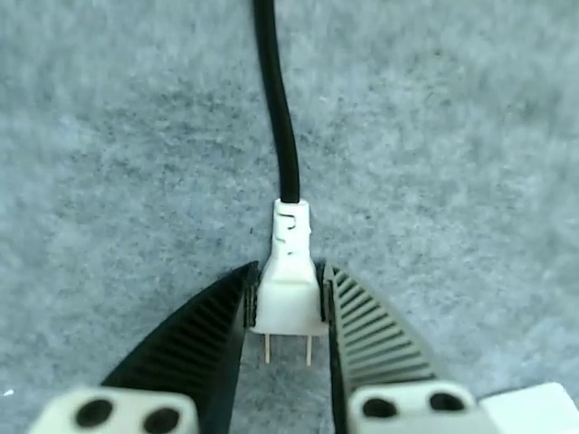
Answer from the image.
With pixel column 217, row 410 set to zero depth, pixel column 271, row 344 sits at 5.3 cm.
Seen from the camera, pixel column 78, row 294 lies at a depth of 13.3 cm.
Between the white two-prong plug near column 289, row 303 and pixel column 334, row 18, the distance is 7.8 cm.
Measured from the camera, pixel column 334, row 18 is 9.7 cm away.
